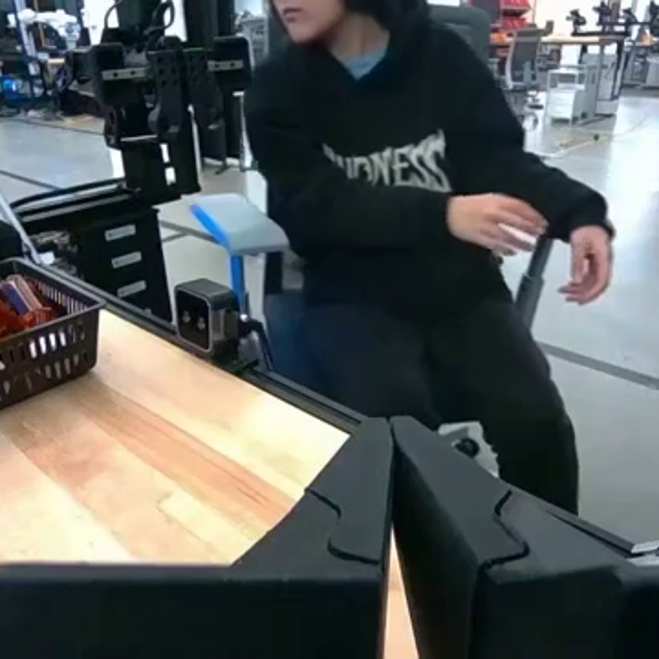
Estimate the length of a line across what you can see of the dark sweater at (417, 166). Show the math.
Real size ≈ 33.7 cm
Endpoints: (270, 208), (522, 137)
Apparent size = √((522 − 270)² + (208 − 137)²) = 262 px
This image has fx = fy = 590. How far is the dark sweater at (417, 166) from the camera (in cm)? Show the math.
Depth = focal length × real size / apparent size = 590 × 33.7 / 262 = 75.9 cm
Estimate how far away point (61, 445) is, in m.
0.362
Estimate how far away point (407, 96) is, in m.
0.733
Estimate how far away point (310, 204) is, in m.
0.737
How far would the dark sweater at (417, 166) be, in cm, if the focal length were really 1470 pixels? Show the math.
Depth = focal length × real size / apparent size = 1470 × 33.7 / 262 = 189.1 cm
